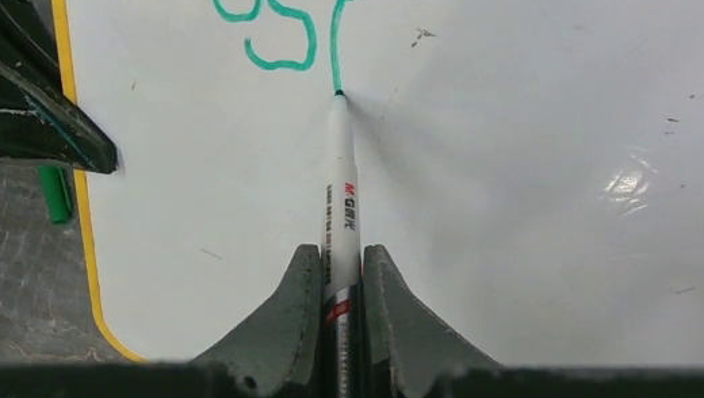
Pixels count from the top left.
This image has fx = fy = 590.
Query: Where along the depth axis is the spot at pixel (75, 108), counting from the camera? Give it in cm. Answer in JSON.
Result: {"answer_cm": 23.8}
Query: I need to know which is nearer the camera, the spot at pixel (293, 46) or the spot at pixel (367, 279). Answer in JSON.
Result: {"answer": "spot at pixel (367, 279)"}
Query: I want to know how far the spot at pixel (527, 340) is from the camera. Give it in cm. Answer in JSON.
Result: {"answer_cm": 20.8}
Query: between the spot at pixel (156, 18) and the spot at pixel (49, 161) which is further from camera
Answer in JSON.
Result: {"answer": "spot at pixel (49, 161)"}
Query: Give me the range from the camera to the spot at pixel (639, 83). Give it in cm. Answer in JSON.
Result: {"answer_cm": 15.1}
